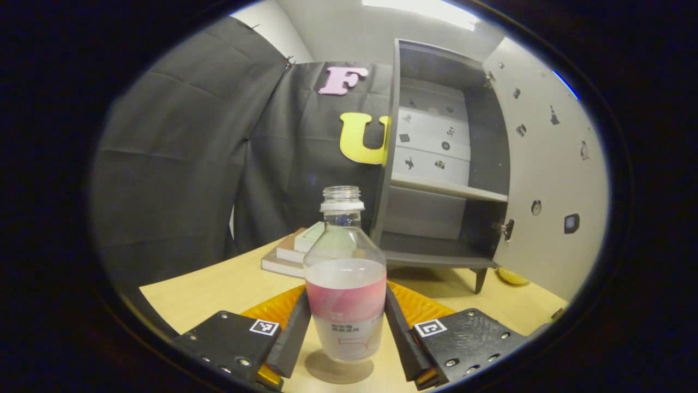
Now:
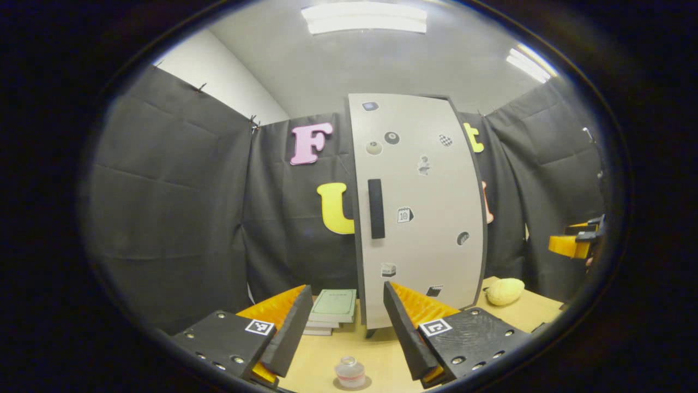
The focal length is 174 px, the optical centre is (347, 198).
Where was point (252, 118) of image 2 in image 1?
[289, 57]
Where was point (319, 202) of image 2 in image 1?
[340, 127]
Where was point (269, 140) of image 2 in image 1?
[301, 74]
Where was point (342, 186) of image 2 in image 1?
[368, 118]
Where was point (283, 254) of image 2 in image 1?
[284, 177]
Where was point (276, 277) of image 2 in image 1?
[268, 203]
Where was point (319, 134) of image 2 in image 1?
[354, 75]
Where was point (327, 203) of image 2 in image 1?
[348, 130]
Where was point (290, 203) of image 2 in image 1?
[308, 126]
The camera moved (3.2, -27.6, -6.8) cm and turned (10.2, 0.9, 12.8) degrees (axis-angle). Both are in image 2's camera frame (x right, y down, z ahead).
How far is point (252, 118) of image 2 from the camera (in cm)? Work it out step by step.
Same point in image 1: (289, 57)
Lens distortion: too large to triangulate
Depth ≈ 119.6 cm
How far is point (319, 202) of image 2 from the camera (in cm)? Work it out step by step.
Same point in image 1: (340, 127)
Lens distortion: too large to triangulate
Depth ≈ 99.7 cm
